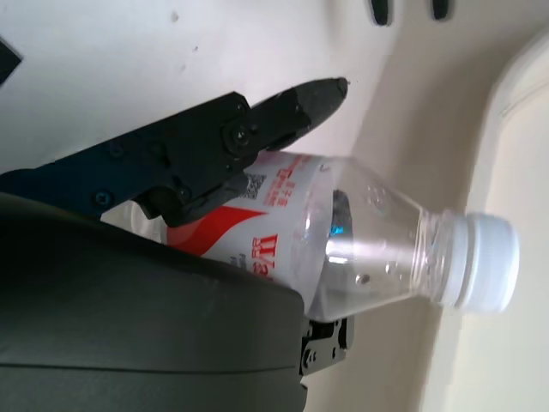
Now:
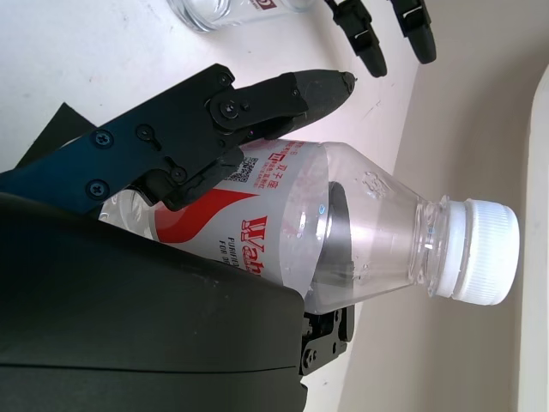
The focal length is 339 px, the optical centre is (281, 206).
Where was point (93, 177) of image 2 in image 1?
on the gripper
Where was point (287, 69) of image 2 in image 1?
[283, 1]
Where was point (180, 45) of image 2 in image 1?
out of view
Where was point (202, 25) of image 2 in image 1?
out of view
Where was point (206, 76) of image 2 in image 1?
on the gripper
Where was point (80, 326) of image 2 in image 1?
on the gripper
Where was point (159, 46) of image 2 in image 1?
out of view
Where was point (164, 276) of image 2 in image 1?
on the gripper
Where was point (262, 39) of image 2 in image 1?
out of view
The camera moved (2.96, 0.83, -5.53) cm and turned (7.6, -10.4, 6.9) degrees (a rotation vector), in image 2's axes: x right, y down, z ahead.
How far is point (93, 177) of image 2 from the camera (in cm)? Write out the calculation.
Same point in image 1: it moves with the camera, so can't triangulate
Estimated depth ≈ 6.8 cm
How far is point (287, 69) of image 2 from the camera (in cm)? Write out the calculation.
Same point in image 1: (283, 1)
Lens distortion: small
Without the rotation = (283, 1) rotated by (-7.6, 10.4, -6.9) degrees = (322, 54)
Shift in x = 322 - 287 = 35 px
Pixels from centre = 322 - 281 = 41 px
Depth = (focal length × move right - pixels from centre × move ahead) / shift = (339 × 2.96 - 41 × (-5.53)) / 35 = (1003.44 - (-226.73)) / 35 = 1230.17 / 35 = 35.1 cm
